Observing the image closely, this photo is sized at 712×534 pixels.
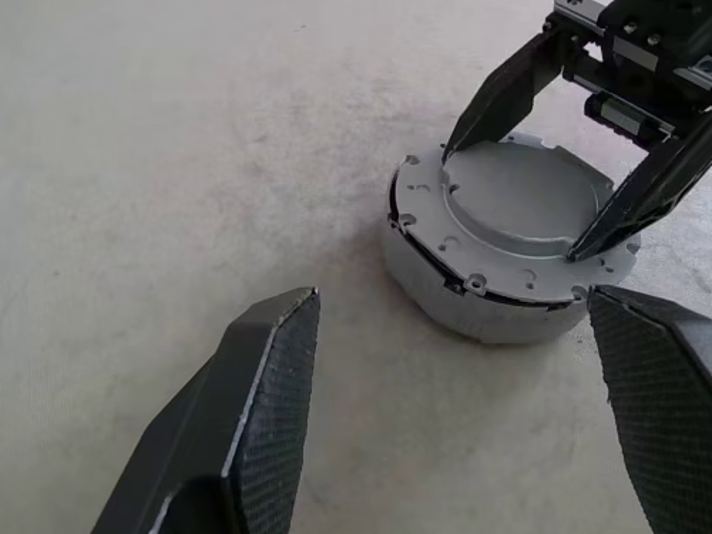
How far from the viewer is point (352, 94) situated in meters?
0.312

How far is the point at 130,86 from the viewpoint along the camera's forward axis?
0.308 m

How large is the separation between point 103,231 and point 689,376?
23.1cm

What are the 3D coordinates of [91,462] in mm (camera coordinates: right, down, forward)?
(-83, 61, 183)

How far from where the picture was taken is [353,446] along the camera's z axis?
19.6cm

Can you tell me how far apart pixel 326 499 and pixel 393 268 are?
8.7 cm

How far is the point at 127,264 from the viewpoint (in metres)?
0.233

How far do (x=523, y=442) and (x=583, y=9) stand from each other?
0.544ft

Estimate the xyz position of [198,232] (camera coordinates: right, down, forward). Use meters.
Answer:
(-0.067, -0.015, 0.245)

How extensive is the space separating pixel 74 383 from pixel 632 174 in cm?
20.6

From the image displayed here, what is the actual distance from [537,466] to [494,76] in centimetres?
15.1

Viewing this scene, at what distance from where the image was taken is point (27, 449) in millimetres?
185

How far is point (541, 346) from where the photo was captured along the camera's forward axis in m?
0.223

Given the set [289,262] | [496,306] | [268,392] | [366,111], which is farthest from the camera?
[366,111]

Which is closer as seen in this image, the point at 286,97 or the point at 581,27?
the point at 581,27

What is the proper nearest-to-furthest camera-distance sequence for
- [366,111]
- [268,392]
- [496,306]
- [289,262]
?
[268,392] < [496,306] < [289,262] < [366,111]

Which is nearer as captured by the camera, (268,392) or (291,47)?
(268,392)

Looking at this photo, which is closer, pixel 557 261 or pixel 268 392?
pixel 268 392

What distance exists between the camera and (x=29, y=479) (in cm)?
17.9

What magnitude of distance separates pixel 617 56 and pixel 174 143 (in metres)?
0.204

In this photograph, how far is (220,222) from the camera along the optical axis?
0.819 feet

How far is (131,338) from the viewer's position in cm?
21.2

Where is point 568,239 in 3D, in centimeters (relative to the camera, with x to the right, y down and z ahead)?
(7.3, -0.9, 18.9)
